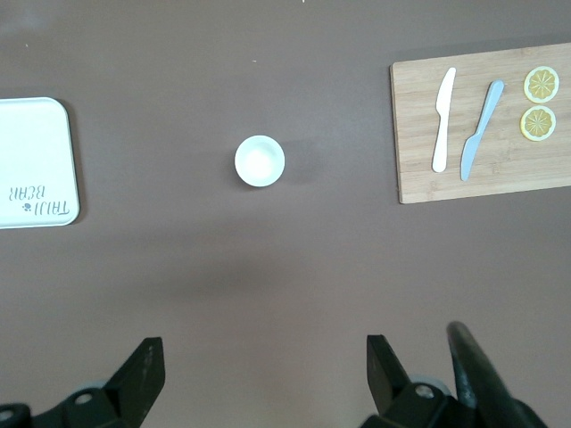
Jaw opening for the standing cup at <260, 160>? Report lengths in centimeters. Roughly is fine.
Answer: 8
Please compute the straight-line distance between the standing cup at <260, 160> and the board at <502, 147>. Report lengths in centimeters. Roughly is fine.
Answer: 42
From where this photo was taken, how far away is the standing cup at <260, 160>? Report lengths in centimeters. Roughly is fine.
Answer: 55
